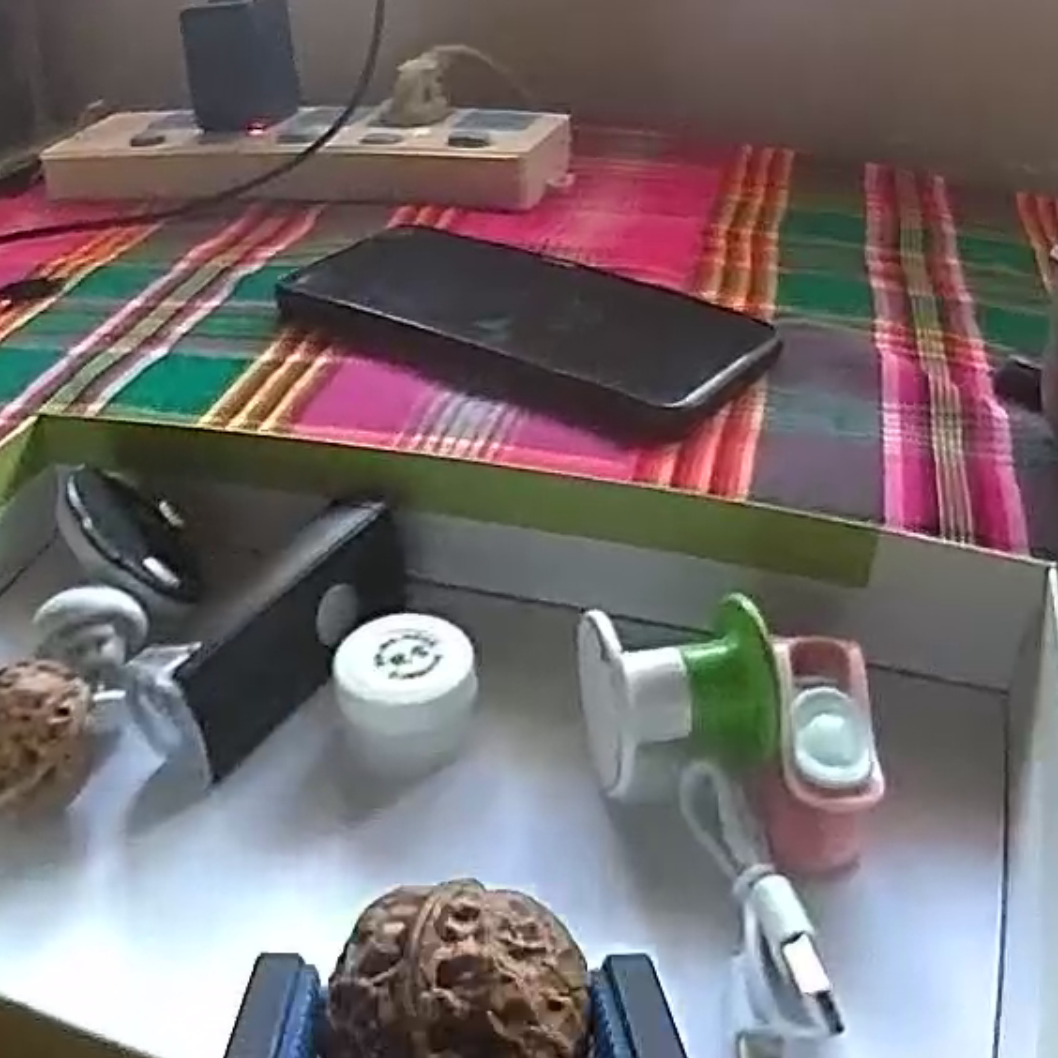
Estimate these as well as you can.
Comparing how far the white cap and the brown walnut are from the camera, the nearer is the brown walnut.
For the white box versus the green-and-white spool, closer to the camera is the white box.
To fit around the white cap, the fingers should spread 1.0 in.
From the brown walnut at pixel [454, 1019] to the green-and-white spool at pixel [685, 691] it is 4.3 in.
